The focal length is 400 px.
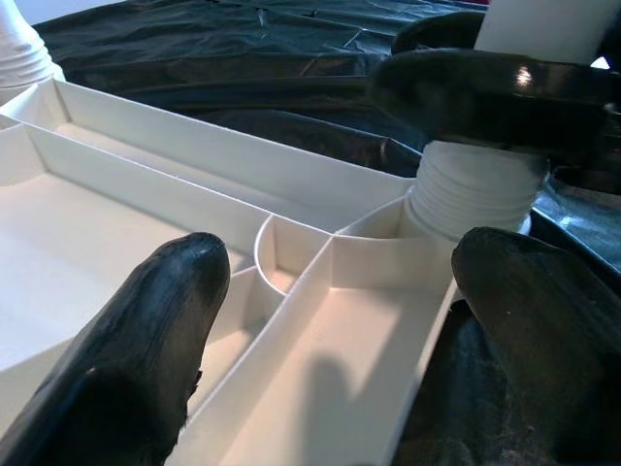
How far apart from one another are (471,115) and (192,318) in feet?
0.307

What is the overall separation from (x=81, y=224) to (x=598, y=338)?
22.3 cm

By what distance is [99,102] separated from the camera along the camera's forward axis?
0.257 meters

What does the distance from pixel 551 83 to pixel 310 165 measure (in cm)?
12.3

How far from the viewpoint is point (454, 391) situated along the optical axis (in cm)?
15.3

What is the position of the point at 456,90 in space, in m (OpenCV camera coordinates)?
(0.040, -0.040, 0.113)

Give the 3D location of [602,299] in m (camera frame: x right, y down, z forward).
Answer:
(0.046, 0.011, 0.063)

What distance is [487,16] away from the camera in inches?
4.98

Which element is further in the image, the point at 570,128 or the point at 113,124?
the point at 113,124

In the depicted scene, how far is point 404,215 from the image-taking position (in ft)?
0.595

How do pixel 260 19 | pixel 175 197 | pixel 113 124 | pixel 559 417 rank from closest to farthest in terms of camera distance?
pixel 559 417 < pixel 175 197 < pixel 113 124 < pixel 260 19

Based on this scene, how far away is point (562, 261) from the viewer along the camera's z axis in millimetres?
71

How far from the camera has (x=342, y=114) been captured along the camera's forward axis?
334 mm

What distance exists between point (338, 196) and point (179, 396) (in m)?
0.154

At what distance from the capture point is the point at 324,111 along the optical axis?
0.338 metres

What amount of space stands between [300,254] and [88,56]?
37.5cm

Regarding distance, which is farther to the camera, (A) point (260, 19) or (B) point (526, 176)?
(A) point (260, 19)

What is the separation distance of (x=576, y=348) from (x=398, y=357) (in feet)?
0.325

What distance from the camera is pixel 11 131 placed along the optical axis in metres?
0.223

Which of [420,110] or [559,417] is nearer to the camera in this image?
[559,417]

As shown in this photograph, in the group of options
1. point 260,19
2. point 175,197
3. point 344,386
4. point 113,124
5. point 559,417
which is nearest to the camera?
point 559,417

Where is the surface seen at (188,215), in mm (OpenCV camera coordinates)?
(-65, -7, 201)

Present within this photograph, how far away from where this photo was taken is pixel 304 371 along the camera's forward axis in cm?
15.1
